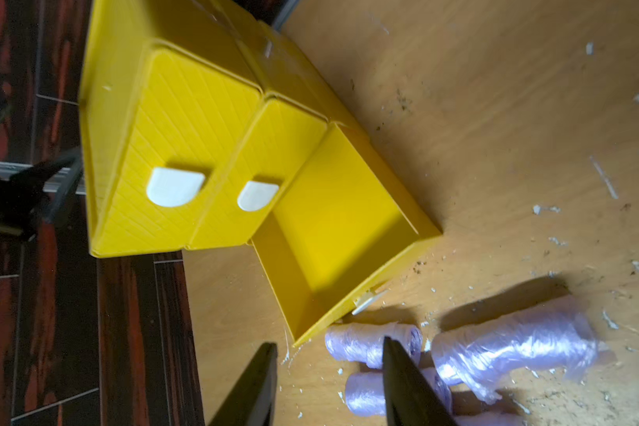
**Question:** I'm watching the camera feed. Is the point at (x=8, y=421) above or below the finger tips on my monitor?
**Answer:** The point at (x=8, y=421) appears below the finger tips in the picture.

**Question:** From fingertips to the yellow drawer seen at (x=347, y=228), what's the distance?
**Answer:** The yellow drawer seen at (x=347, y=228) is 0.229 m away.

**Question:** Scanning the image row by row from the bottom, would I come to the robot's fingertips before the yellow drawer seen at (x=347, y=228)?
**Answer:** Yes.

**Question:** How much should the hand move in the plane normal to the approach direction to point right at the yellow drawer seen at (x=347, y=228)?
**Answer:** In gripper coordinates, pointing the fingers straight at the yellow drawer seen at (x=347, y=228) calls for a shift of 0.028 m to the right and 0.078 m down.

